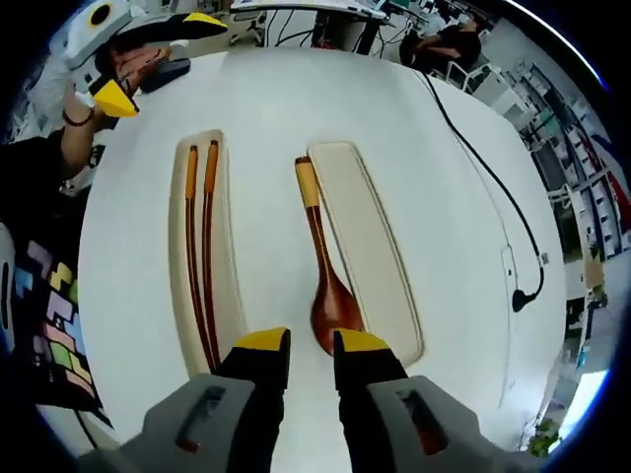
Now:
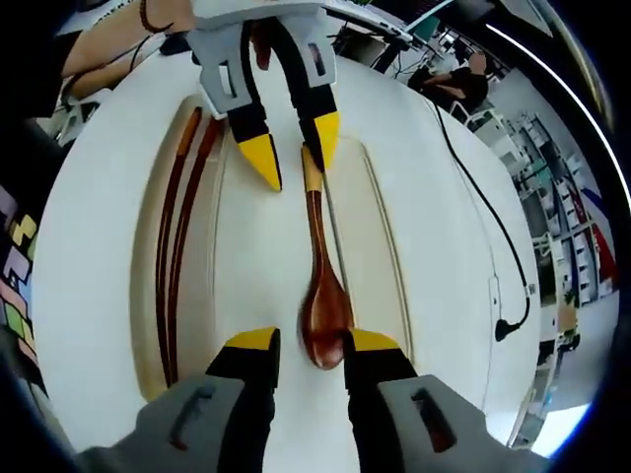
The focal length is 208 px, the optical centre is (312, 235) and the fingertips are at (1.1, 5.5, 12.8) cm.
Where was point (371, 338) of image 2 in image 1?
[361, 339]
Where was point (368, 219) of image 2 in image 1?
[366, 219]
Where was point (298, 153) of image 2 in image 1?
[293, 171]
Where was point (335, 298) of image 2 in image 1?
[340, 300]
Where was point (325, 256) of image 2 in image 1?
[329, 265]
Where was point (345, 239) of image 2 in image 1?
[346, 244]
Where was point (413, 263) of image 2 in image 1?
[415, 252]
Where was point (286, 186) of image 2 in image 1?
[287, 205]
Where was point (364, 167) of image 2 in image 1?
[358, 168]
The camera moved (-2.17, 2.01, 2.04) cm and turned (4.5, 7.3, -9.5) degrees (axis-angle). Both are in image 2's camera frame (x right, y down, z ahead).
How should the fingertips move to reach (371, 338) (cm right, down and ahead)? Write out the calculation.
Same point in image 1: (361, 339)
Lens distortion: significant, but it mostly cancels in the depth
Corrected for the turn = (361, 339) rotated by (-4.5, -7.3, 9.5) degrees = (316, 363)
Disparity in x = 316 − 371 = -55 px
Pixels from centre = 316 − 312 = 4 px
Depth = (focal length × move right − pixels from centre × move ahead) / disparity = (208 × (-2.17) − 4 × 2.04) / (-55) = (-451.36 − 8.16) / (-55) = -459.52 / (-55) = 8.4 cm
Right of the camera ≈ 2.7 cm
Down from the camera ≈ 4.7 cm
Offset = (right, down, depth) − fingertips = (2.7, 4.7, 8.4) − (1.1, 5.5, 12.8) = (1.6, -0.8, -4.4) cm
Between the fingers? maybe
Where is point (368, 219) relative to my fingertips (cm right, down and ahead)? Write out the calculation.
Same point in image 1: (366, 219)
Lens distortion: small
Corrected for the turn = (366, 219) rotated by (-4.5, -7.3, 9.5) degrees = (339, 242)
Disparity in x = 339 − 368 = -29 px
Pixels from centre = 339 − 312 = 27 px
Depth = (focal length × move right − pixels from centre × move ahead) / disparity = (208 × (-2.17) − 27 × 2.04) / (-29) = (-451.36 − 55.08) / (-29) = -506.44 / (-29) = 17.5 cm
Right of the camera = (x − centre x) × depth / focal length = (368 − 312) × 17.5 / 208 = 4.7 cm
Down from the camera = (y − centre y) × depth / focal length = (219 − 235) × 17.5 / 208 = -1.3 cm
Offset = (right, down, depth) − fingertips = (4.7, -1.3, 17.5) − (1.1, 5.5, 12.8) = (3.6, -6.8, 4.7) cm
Between the fingers? no
